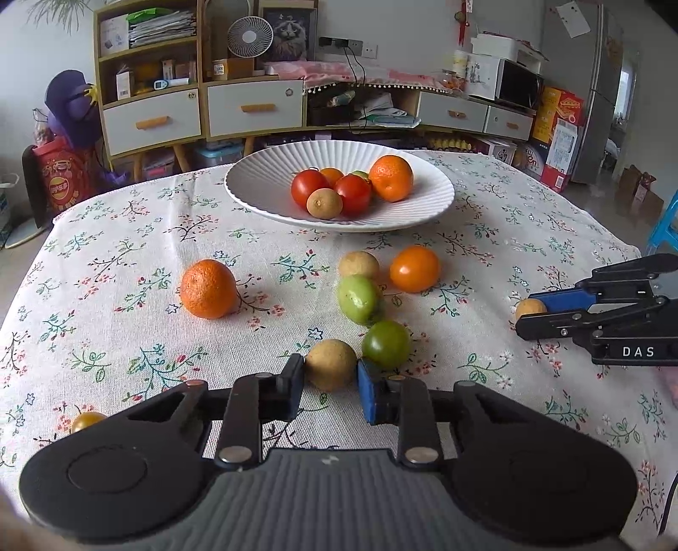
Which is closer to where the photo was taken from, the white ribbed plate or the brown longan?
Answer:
brown longan
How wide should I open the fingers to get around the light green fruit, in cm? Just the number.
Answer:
2.8
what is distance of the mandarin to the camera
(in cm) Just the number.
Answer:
26.0
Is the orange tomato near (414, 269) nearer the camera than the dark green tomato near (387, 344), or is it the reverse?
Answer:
dark green tomato
